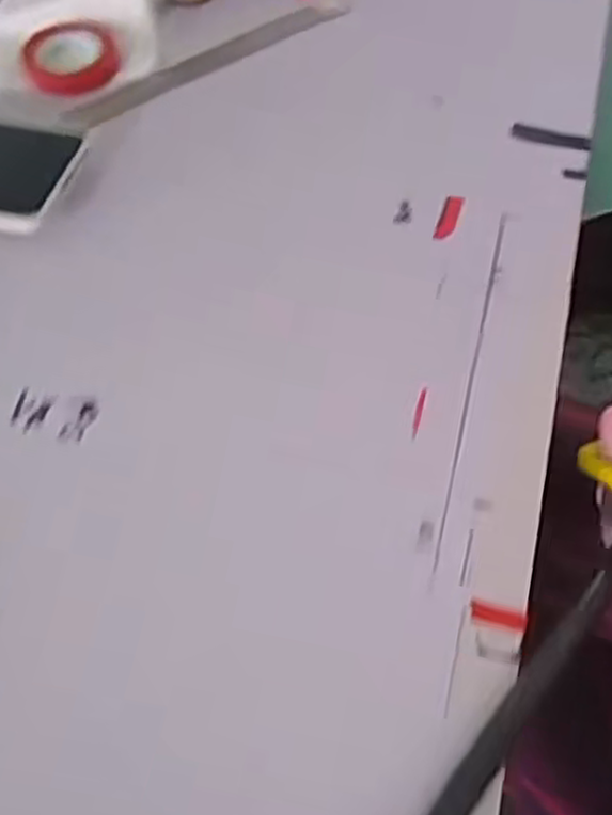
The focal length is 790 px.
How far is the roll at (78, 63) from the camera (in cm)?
51.9
